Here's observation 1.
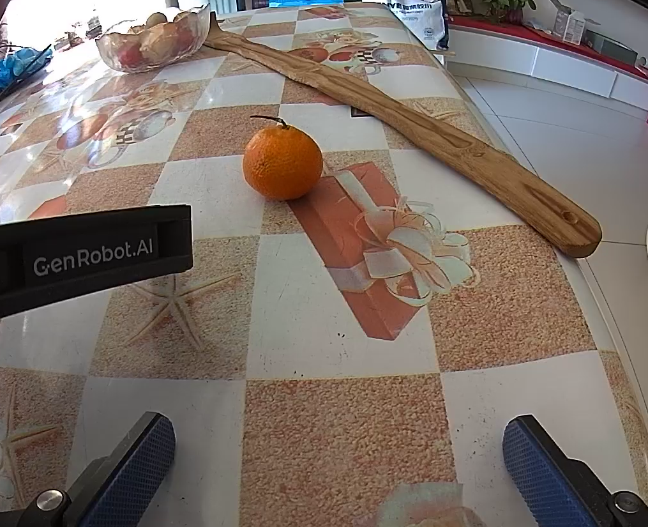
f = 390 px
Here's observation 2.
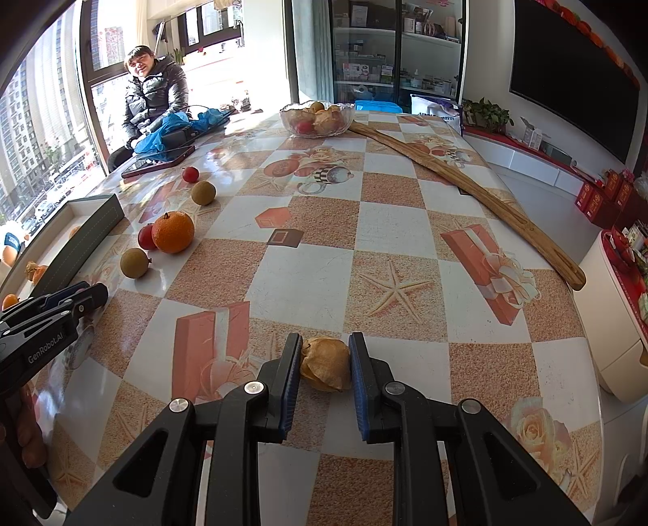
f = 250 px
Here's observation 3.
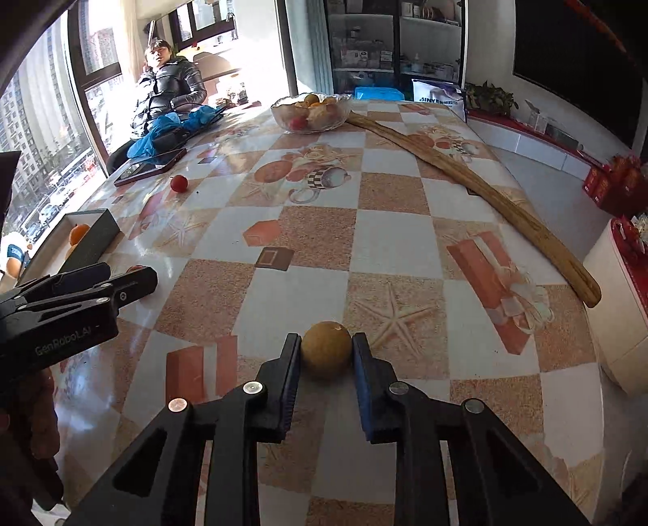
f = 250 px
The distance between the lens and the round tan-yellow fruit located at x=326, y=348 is 10 cm.
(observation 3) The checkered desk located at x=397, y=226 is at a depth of 18 cm.
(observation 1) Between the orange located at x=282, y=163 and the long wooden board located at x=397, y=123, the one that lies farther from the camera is the long wooden board.
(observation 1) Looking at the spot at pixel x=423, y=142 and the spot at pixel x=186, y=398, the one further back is the spot at pixel x=423, y=142.
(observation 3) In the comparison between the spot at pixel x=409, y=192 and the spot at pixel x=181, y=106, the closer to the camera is the spot at pixel x=409, y=192.
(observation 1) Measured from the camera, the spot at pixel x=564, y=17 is 150 cm away.
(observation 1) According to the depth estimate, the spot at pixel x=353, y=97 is 24 cm from the camera.
